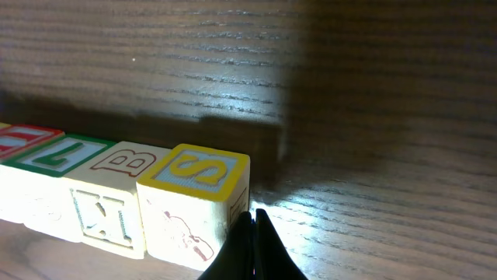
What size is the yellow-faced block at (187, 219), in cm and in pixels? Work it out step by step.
True span ≈ 4.1 cm
Endpoints: (180, 263), (200, 147)
Span in pixels = √((200 - 180)² + (263 - 147)²) = 118 px
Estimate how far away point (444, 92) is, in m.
0.072
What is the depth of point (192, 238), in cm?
8.0
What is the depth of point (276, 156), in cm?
9.4
